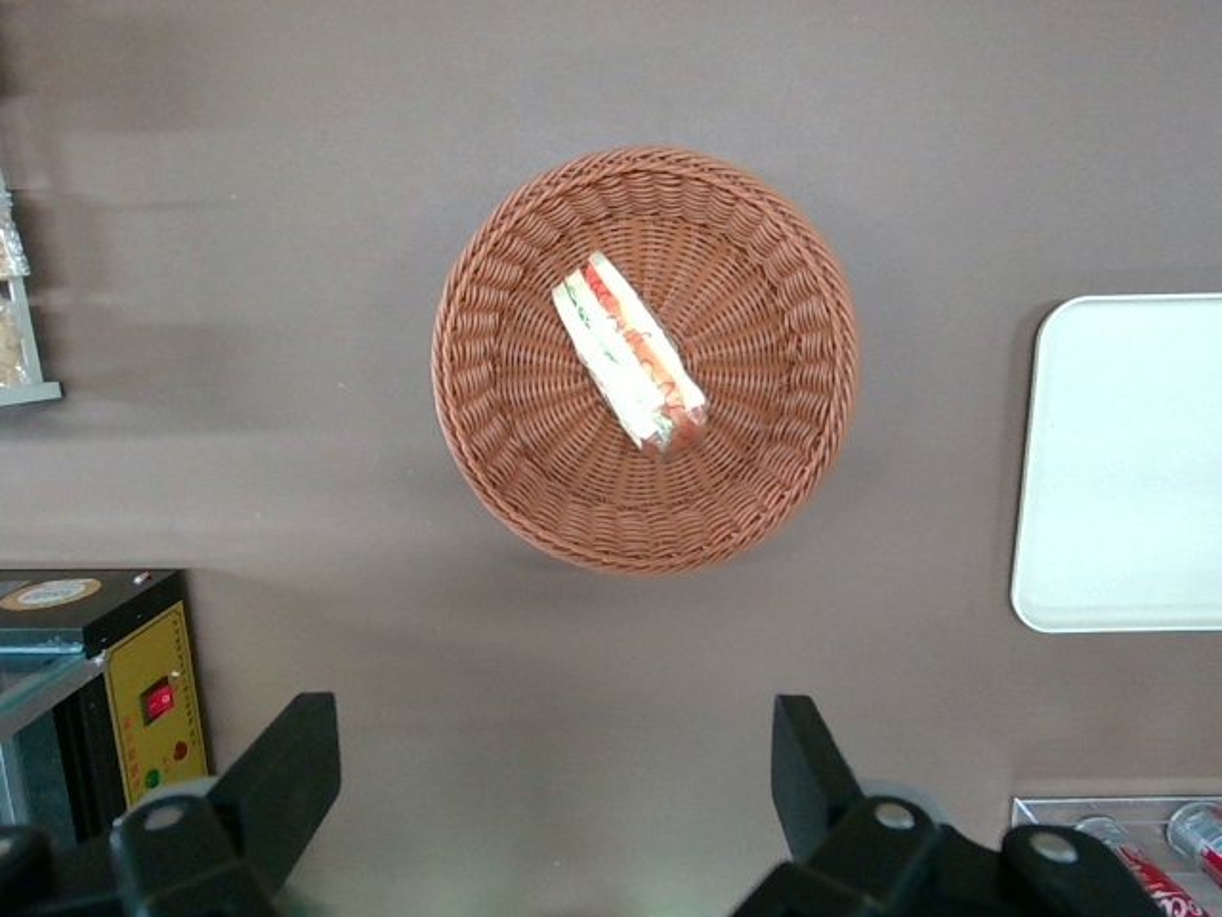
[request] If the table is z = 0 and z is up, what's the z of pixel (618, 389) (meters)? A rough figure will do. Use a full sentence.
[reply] Relative to the table, the height of pixel (618, 389) is 0.11m.
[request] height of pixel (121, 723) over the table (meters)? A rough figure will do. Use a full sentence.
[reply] Measured up from the table, pixel (121, 723) is at 0.11m.
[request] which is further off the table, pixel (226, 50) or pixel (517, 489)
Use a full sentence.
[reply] The one that's higher is pixel (517, 489).
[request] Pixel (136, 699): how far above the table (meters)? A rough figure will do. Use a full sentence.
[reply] Relative to the table, the height of pixel (136, 699) is 0.09m.
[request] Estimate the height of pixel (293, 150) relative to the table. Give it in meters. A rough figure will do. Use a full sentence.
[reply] Relative to the table, the height of pixel (293, 150) is 0.00m.
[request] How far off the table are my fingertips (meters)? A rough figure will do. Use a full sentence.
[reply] The tool tip's height over the table is 0.42m.
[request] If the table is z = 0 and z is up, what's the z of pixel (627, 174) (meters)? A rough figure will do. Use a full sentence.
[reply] Relative to the table, the height of pixel (627, 174) is 0.05m.
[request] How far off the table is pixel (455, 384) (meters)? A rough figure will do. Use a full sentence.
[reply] Measured up from the table, pixel (455, 384) is at 0.05m.
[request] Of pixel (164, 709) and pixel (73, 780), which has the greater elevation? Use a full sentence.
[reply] Of pixel (164, 709) and pixel (73, 780), pixel (73, 780) is higher.
